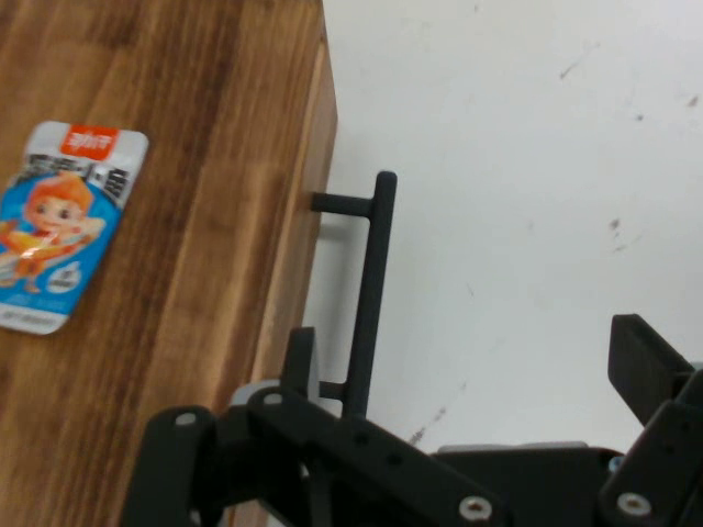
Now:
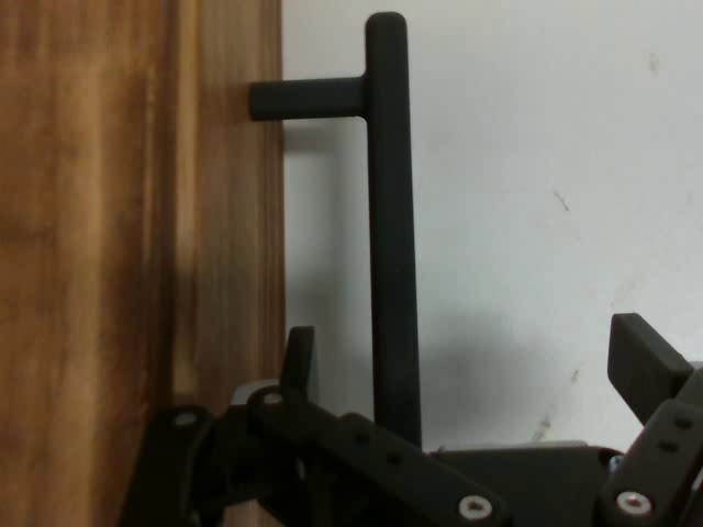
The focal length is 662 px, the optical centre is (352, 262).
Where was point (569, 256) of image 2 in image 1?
[475, 323]
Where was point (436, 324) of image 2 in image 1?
[397, 347]
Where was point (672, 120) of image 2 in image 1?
[540, 262]
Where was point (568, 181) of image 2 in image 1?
[481, 284]
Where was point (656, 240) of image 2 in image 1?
[523, 322]
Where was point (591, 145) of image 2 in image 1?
[496, 267]
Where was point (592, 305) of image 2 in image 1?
[484, 351]
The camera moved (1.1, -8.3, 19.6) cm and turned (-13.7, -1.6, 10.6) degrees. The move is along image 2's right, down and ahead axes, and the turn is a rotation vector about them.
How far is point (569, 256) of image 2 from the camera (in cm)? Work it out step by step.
Match in image 1: (475, 323)
Lens distortion: small
Corrected for the turn = (475, 323) rotated by (13.7, 1.6, -10.6) degrees = (490, 139)
Disparity in y = 139 - 256 = -117 px
Pixels from centre = 139 - 262 = -123 px
Depth = (focal length · move down - pixels from centre · move ahead) / disparity = (662 · (-8.3) - (-123) · 19.6) / (-117) = (-5494.6 - (-2410.8)) / (-117) = -3083.8 / (-117) = 26.4 cm
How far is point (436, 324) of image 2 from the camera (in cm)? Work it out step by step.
Match in image 1: (397, 347)
Lens distortion: small
Corrected for the turn = (397, 347) rotated by (13.7, 1.6, -10.6) degrees = (416, 177)
Disparity in y = 177 - 324 = -147 px
Pixels from centre = 177 - 262 = -85 px
Depth = (focal length · move down - pixels from centre · move ahead) / disparity = (662 · (-8.3) - (-85) · 19.6) / (-147) = (-5494.6 - (-1666)) / (-147) = -3828.6 / (-147) = 26.0 cm
